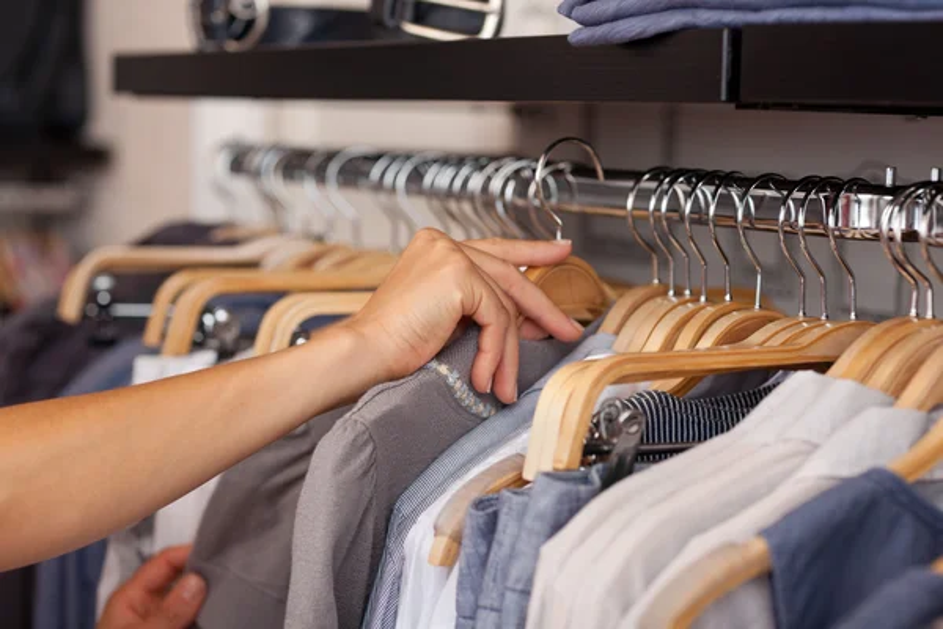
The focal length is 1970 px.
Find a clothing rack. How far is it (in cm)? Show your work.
Pixel: (598, 194)
Edge pixels: (220, 156), (937, 231)
Span in the image = √((937 - 220)² + (231 - 156)²) = 721 px
Actual span ≈ 61.4 cm
Distance = focal length · actual span / span in the image = 1970 · 61.4 / 721 = 167.8 cm
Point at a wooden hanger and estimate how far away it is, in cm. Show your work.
Pixel: (654, 371)
Edge pixels: (535, 422), (868, 324)
Span in the image = √((868 - 535)² + (422 - 324)²) = 347 px
Actual span ≈ 23.7 cm
Distance = focal length · actual span / span in the image = 1970 · 23.7 / 347 = 134.6 cm
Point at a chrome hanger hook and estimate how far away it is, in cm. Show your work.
Pixel: (805, 241)
Edge pixels: (816, 184), (822, 320)
Span in the image = √((822 - 816)² + (320 - 184)²) = 136 px
Actual span ≈ 10.1 cm
Distance = focal length · actual span / span in the image = 1970 · 10.1 / 136 = 146.3 cm
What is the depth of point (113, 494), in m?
1.42
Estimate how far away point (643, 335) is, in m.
1.54
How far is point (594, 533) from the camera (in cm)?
125.4
